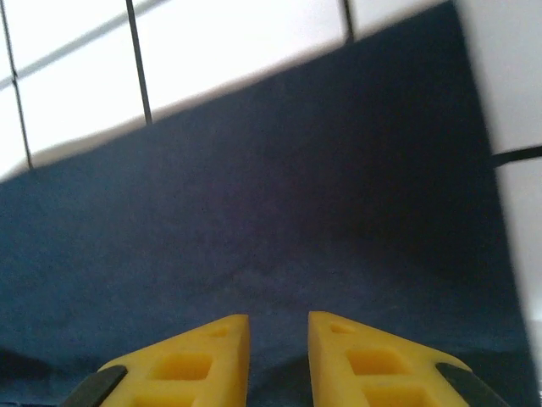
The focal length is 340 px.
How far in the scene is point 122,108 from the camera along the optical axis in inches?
6.61

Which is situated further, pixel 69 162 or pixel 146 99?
pixel 69 162

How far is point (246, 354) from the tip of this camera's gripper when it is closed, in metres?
0.013

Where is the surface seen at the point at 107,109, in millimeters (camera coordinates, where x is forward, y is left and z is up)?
(172, 85, 50)

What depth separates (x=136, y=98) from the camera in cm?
16.3

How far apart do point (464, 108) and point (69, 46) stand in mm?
195

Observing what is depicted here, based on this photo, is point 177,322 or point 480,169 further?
point 177,322

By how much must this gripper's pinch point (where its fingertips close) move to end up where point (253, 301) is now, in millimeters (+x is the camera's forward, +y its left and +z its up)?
(51, 9, -6)

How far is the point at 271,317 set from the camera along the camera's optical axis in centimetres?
14.1

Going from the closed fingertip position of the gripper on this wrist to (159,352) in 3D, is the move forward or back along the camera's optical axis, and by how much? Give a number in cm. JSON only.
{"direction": "back", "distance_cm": 2.5}

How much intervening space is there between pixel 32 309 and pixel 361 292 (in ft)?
0.680

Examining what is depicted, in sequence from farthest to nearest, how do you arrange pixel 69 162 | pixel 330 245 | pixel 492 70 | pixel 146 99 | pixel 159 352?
1. pixel 69 162
2. pixel 146 99
3. pixel 330 245
4. pixel 492 70
5. pixel 159 352

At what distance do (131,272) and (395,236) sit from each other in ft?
0.431

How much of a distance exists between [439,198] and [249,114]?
0.079 m

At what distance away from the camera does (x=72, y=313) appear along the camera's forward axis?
0.645ft

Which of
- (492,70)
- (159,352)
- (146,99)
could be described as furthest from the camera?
(146,99)

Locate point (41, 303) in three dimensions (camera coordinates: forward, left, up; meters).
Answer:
(0.207, 0.144, -0.060)

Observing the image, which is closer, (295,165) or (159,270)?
(295,165)

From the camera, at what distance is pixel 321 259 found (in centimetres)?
13.0

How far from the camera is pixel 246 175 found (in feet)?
0.465

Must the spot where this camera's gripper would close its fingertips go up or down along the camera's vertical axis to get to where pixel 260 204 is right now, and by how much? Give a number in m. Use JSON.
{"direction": "up", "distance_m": 0.035}

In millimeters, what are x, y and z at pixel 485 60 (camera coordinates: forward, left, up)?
(103, -67, 46)

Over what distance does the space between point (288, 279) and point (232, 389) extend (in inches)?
2.95

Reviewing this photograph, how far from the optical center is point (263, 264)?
141 mm

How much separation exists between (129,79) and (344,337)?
155 millimetres

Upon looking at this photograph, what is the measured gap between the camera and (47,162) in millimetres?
196

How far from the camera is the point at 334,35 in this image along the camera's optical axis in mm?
122
